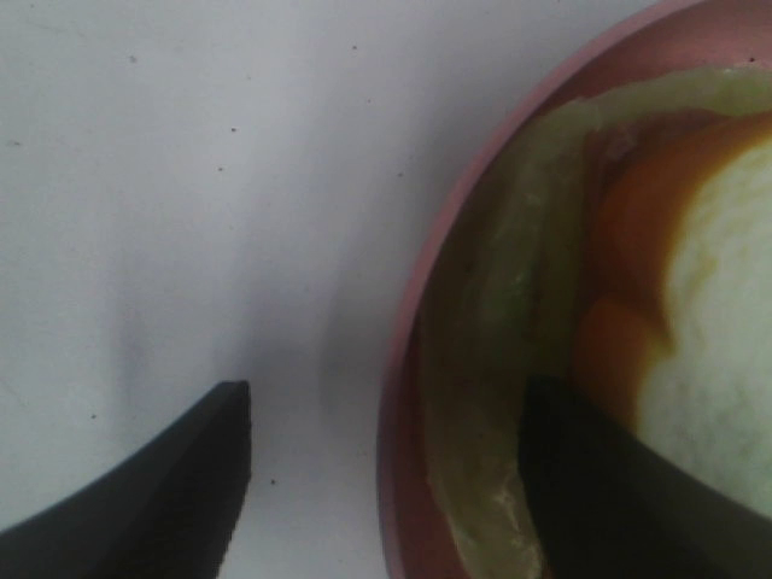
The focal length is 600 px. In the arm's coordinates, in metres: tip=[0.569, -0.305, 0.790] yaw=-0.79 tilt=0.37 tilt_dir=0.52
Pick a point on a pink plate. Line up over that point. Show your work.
Pink plate: pixel (404, 398)
Going straight down, the gripper lands at: (368, 385)
Offset right in the picture ≈ 0.006 m
Offset up in the picture ≈ 0.002 m
Picture right, in the arm's axes = (cos(yaw), sin(yaw)) = (cos(-0.79), sin(-0.79)) = (0.704, -0.710)
Picture up, in the arm's axes = (-sin(yaw), cos(yaw)) = (0.710, 0.704)
Move = offset right × picture right + offset up × picture up = 0.006 × (0.704, -0.710) + 0.002 × (0.710, 0.704) = (0.006, -0.003) m
Target = tip + move = (0.569, -0.305) + (0.006, -0.003) = (0.575, -0.308) m
Length of the move = √(0.006² + (-0.003)²) = 0.007 m
Lined up already (within 0.02 m)? 0.007 < 0.02, so yes
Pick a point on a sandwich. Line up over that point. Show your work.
Sandwich: pixel (724, 362)
Going straight down, the gripper lands at: (368, 385)
Offset right in the picture ≈ 0.057 m
Offset up in the picture ≈ 0.015 m
Picture right, in the arm's axes = (cos(yaw), sin(yaw)) = (cos(-0.79), sin(-0.79)) = (0.704, -0.710)
Picture up, in the arm's axes = (-sin(yaw), cos(yaw)) = (0.710, 0.704)
Move = offset right × picture right + offset up × picture up = 0.057 × (0.704, -0.710) + 0.015 × (0.710, 0.704) = (0.051, -0.030) m
Target = tip + move = (0.569, -0.305) + (0.051, -0.030) = (0.620, -0.335) m
Length of the move = √(0.051² + (-0.030)²) = 0.059 m
Lined up already (within 0.02 m)? 0.059 ≥ 0.02, so no
